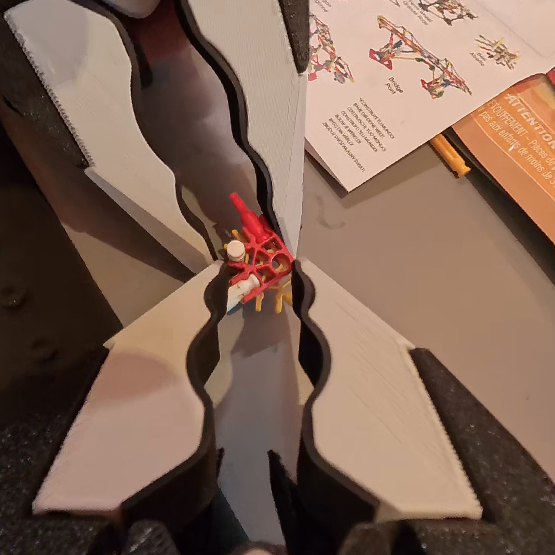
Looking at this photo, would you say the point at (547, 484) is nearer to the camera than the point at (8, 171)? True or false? True.
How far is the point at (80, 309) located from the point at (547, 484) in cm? About 13.8 cm.
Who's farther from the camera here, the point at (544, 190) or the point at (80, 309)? The point at (544, 190).
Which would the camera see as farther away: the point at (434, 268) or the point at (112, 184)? The point at (434, 268).
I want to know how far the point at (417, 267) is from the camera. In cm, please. About 19.5 cm.
